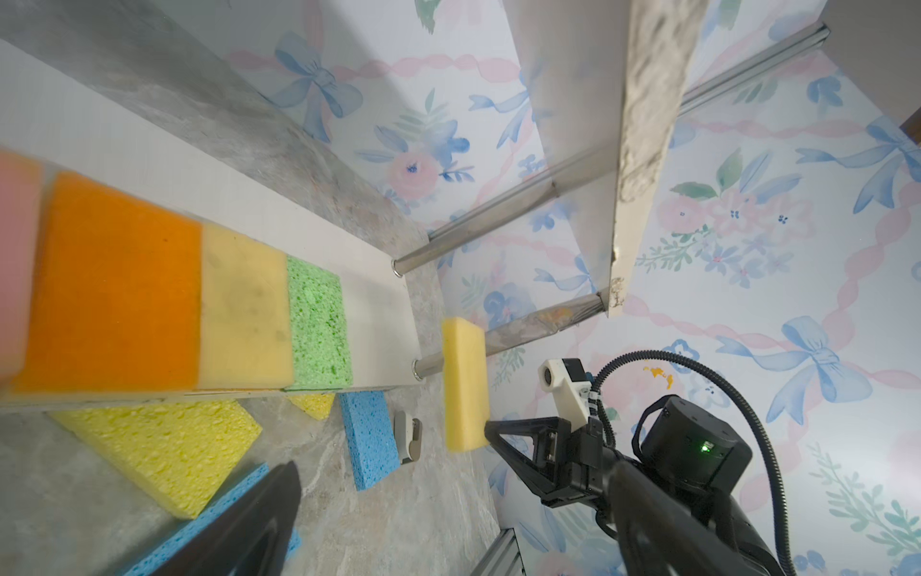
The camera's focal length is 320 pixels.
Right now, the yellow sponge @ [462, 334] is 22.8cm from the gripper tips.
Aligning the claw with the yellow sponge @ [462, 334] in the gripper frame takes 0.8cm right and 9.2cm down.
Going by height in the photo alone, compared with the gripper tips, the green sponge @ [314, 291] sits higher.
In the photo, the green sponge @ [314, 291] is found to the left of the gripper.
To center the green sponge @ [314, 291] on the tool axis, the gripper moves 13.5cm left and 5.1cm down.
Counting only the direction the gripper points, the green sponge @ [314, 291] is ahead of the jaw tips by 21.8cm.
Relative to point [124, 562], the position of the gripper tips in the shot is higher.
